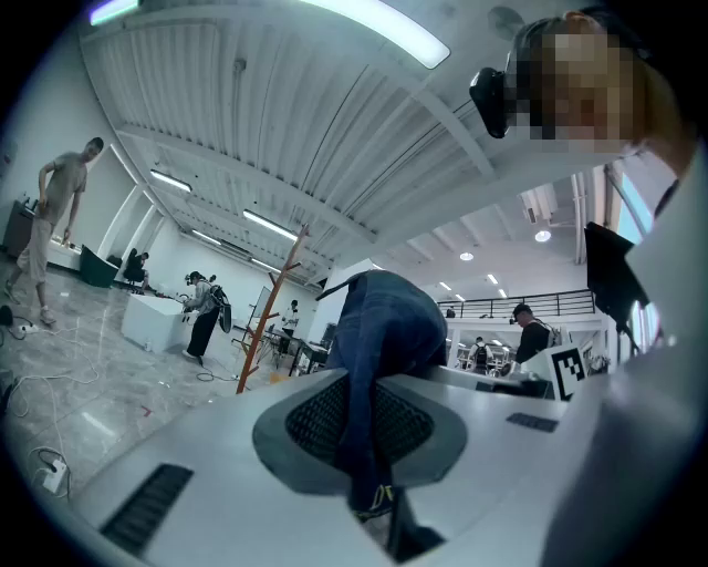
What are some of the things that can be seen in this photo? There are several people, a wooden stand, white tables, cables on the floor, ceiling lights and a black-and-white square marker.
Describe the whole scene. A wide fisheye view shows a bright indoor space with a ribbed white ceiling and long lights. Several people are standing around, some wearing headgear, and a dark blue item of fabric is close to the camera. A wooden stand rises in the middle, and cables lie on the shiny floor to the left.
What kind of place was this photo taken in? A large, bright indoor workspace
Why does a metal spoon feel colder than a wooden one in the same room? Metal conducts heat away from your hand faster than wood does.
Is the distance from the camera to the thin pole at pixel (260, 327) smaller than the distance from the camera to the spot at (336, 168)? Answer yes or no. yes
